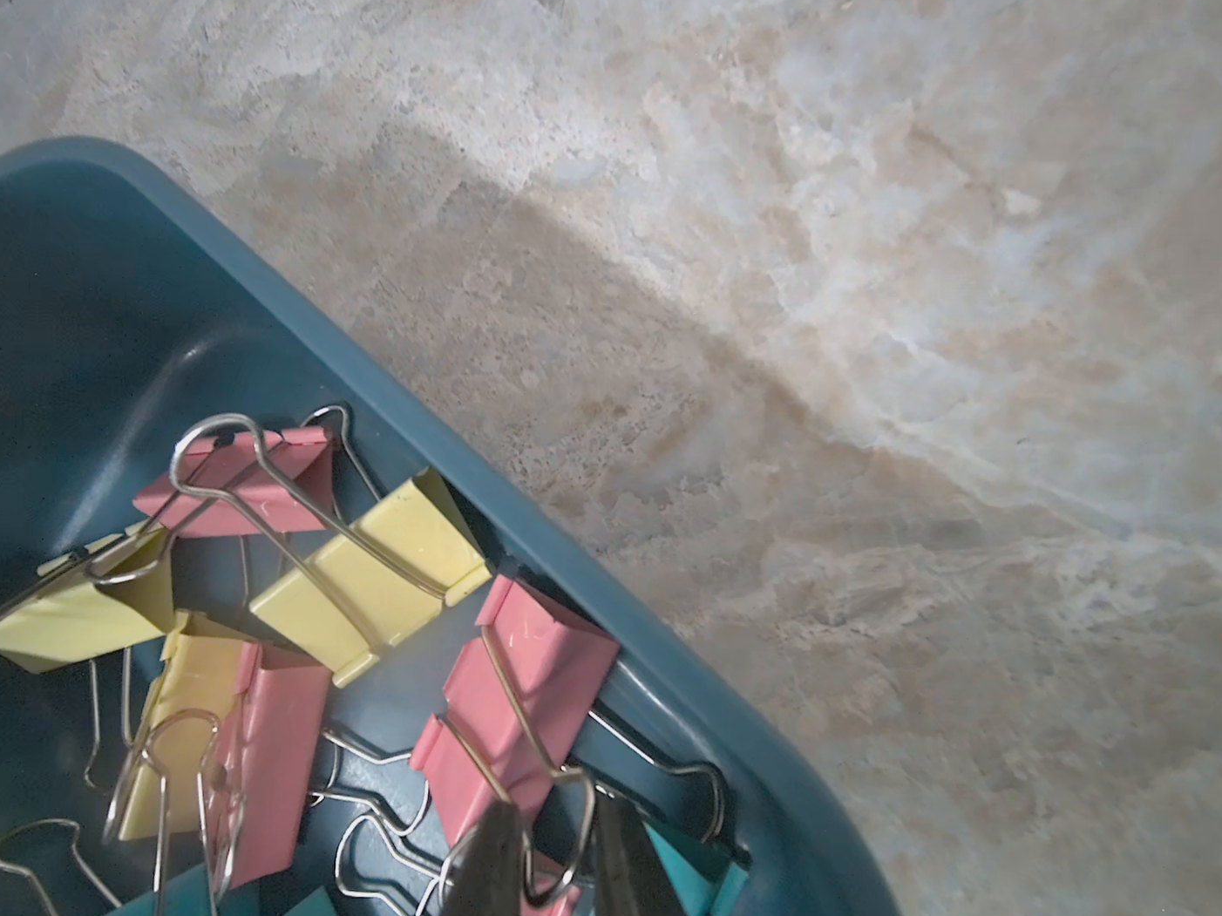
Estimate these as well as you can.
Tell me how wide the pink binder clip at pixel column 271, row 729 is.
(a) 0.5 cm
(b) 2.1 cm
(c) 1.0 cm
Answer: (b) 2.1 cm
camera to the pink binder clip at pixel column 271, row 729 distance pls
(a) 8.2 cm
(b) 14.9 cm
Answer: (b) 14.9 cm
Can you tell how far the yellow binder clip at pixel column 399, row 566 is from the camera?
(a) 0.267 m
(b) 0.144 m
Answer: (b) 0.144 m
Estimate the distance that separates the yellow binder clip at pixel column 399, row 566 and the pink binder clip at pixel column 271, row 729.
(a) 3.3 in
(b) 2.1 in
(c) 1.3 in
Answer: (b) 2.1 in
